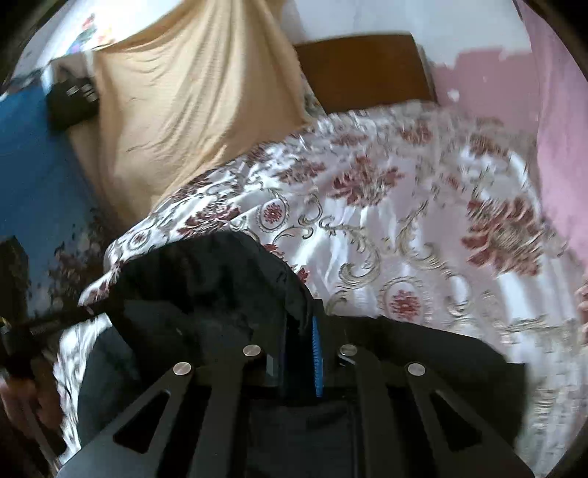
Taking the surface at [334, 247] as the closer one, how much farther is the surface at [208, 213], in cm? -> 18.7
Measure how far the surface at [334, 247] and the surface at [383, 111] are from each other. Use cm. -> 93.5
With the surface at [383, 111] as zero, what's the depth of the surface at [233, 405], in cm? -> -83.0
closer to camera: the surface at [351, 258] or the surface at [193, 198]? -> surface at [351, 258]
